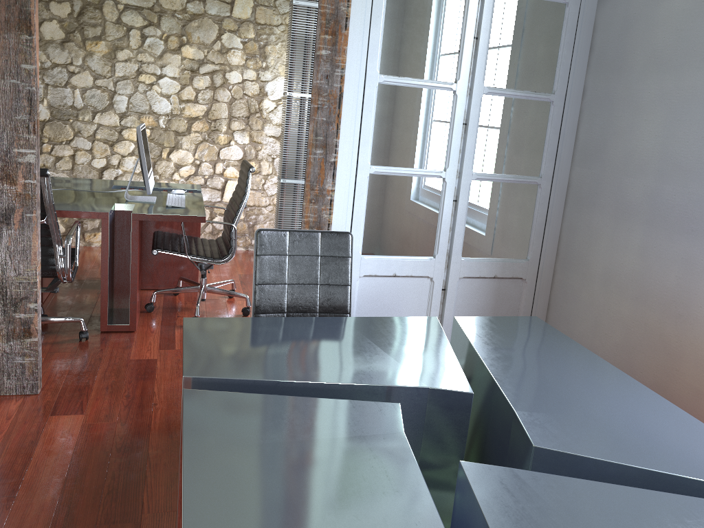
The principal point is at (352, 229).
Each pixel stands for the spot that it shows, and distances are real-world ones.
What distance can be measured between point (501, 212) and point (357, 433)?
1950 millimetres

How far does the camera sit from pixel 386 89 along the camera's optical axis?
2.90m

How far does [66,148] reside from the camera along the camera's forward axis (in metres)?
5.29

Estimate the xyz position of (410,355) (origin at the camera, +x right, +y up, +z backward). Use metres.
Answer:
(0.20, -0.42, -2.04)

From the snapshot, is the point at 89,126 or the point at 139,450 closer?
the point at 139,450

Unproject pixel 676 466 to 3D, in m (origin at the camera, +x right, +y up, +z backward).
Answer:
(0.80, -0.59, -1.51)

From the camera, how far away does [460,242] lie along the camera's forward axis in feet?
10.4

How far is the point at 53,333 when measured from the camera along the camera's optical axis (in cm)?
355

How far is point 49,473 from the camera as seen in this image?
2296mm

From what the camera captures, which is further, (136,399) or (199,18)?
(199,18)

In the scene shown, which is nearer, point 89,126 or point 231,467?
point 231,467

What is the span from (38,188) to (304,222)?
119 centimetres

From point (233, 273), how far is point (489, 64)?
2914 mm

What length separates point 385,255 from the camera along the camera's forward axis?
3087 millimetres

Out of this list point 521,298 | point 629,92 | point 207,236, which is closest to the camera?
point 629,92

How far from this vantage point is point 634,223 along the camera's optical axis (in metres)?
2.78

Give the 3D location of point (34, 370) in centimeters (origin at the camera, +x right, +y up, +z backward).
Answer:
(-147, -65, -283)

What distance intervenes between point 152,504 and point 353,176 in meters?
1.63

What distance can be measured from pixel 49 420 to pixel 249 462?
5.64 ft

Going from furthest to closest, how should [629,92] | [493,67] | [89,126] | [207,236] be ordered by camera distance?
[207,236], [89,126], [493,67], [629,92]

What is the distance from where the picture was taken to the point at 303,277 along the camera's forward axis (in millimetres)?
2611

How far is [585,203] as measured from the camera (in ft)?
10.2

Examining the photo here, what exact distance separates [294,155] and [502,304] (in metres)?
1.42
